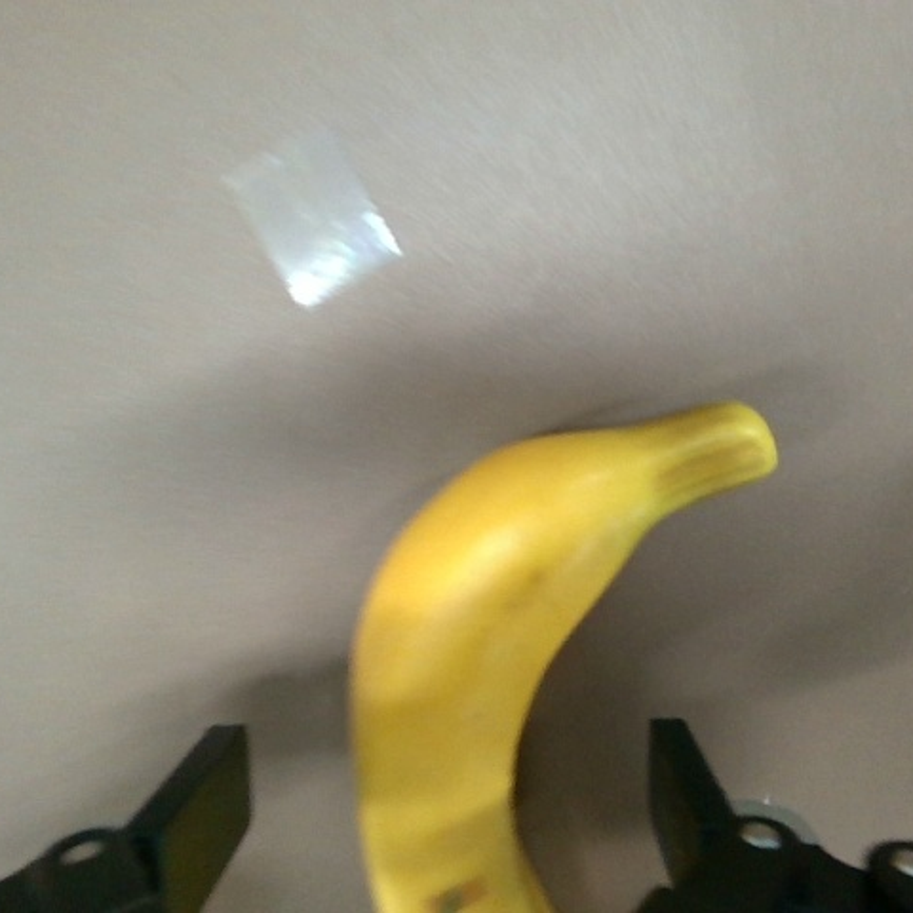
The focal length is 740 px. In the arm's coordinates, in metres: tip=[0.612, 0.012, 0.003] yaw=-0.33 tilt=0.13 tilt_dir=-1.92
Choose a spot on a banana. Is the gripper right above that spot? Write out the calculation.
Banana: pixel (493, 609)
Where the gripper would land: (452, 743)
Offset right in the image ≈ 0.010 m
Offset up in the image ≈ 0.042 m
Image right, in the arm's axes = (cos(yaw), sin(yaw)) = (cos(-0.33), sin(-0.33)) = (0.946, -0.324)
Image up, in the arm's axes = (-sin(yaw), cos(yaw)) = (0.324, 0.946)
Move = offset right × image right + offset up × image up = 0.010 × (0.946, -0.324) + 0.042 × (0.324, 0.946) = (0.023, 0.036) m
Target = tip + move = (0.612, 0.012) + (0.023, 0.036) = (0.635, 0.048) m
Distance to move = √(0.023² + 0.036²) = 0.043 m
Lined up (within 0.02 m)? 0.043 ≥ 0.02, so no
